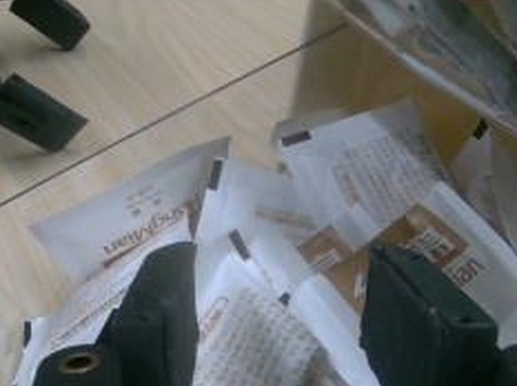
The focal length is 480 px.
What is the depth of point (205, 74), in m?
0.290
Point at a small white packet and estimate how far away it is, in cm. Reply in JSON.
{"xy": [107, 222], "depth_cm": 15.5}
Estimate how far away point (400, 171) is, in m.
0.155
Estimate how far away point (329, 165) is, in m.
0.159
